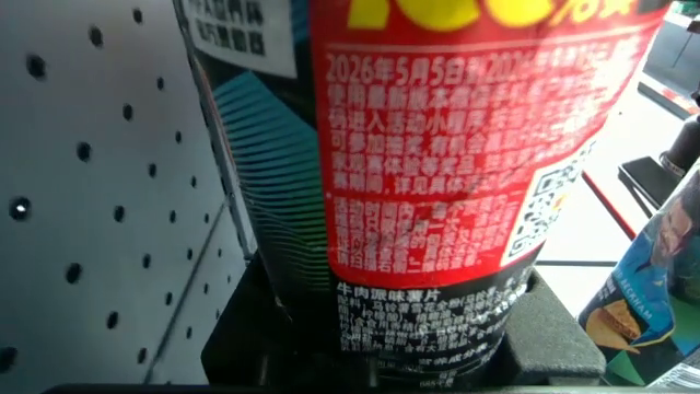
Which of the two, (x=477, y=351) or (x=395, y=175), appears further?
(x=477, y=351)

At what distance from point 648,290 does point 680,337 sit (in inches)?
0.86

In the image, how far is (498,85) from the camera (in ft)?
0.12

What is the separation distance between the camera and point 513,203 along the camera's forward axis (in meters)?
0.05

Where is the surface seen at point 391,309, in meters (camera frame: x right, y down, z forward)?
(0.006, 0.017, 0.058)

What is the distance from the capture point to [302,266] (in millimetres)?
58

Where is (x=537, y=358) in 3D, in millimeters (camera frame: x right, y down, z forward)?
(34, 30, 68)

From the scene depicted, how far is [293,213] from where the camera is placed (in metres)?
0.05

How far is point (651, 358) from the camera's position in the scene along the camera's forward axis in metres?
0.17

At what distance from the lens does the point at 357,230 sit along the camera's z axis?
0.163 feet

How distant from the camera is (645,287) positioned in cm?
17.5

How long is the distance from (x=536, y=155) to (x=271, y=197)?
0.04 metres

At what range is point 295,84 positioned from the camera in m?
0.04

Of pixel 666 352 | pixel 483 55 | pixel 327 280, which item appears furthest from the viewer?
pixel 666 352

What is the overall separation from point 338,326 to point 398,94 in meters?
0.04

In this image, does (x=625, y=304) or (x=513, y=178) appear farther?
(x=625, y=304)

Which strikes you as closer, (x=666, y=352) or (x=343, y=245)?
(x=343, y=245)

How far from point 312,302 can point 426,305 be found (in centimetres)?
1.9

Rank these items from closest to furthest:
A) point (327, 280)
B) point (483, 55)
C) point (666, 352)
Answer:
point (483, 55) < point (327, 280) < point (666, 352)

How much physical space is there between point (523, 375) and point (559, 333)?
0.51 inches

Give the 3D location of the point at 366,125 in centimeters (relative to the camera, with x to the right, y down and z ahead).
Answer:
(0.1, -0.8, 4.1)

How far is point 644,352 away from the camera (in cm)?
17.6

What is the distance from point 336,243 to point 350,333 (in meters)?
0.02
